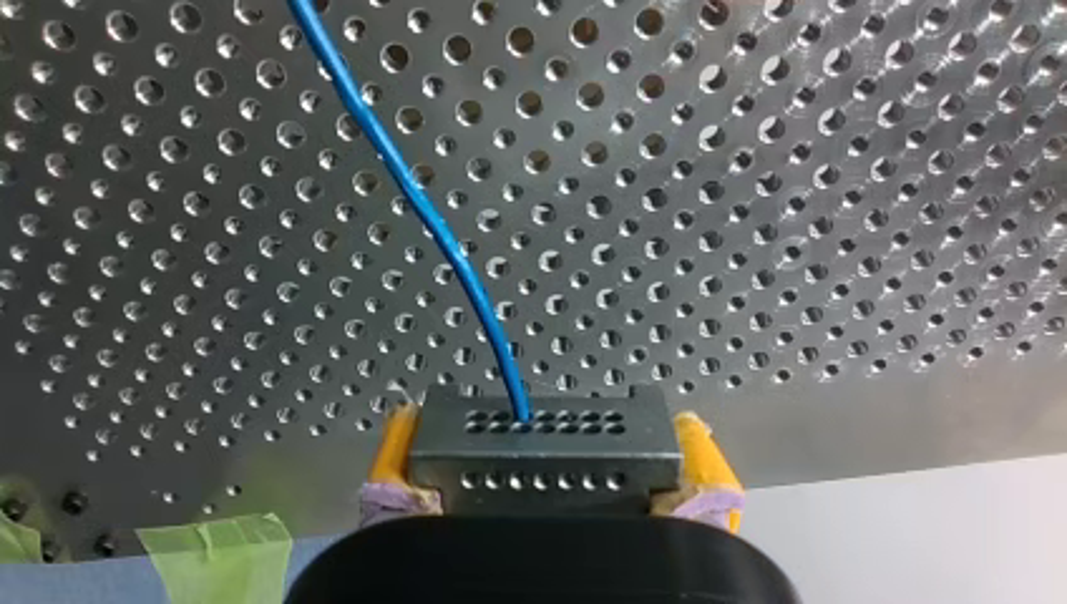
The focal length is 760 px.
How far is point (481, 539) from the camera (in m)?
0.081
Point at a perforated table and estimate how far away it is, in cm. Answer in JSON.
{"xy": [816, 252], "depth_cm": 28.7}
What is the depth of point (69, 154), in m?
0.250
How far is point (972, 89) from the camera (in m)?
0.249
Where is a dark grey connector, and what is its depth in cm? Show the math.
Pixel: (542, 446)
Edge pixels: (411, 450), (678, 450)
Apparent size = 678 - 411 = 267 px
Actual size ≈ 3.7 cm
Depth = focal length * actual size / apparent size = 760 * 3.7 / 267 = 10.5 cm
